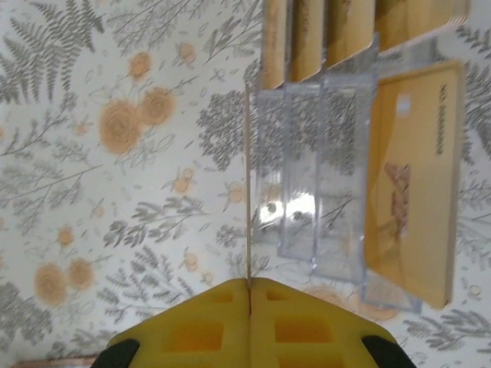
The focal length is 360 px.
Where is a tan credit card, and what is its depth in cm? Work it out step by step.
Pixel: (417, 111)
Endpoints: (407, 291), (419, 70)
Size in pixels = √((419 − 407)² + (291 − 70)²) = 221 px
Actual size ≈ 8.8 cm
Distance = focal length × actual size ÷ size in pixels = 360 × 8.8 ÷ 221 = 14.3 cm
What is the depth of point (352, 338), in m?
0.06
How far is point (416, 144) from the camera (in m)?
0.14
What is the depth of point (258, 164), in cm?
26.6
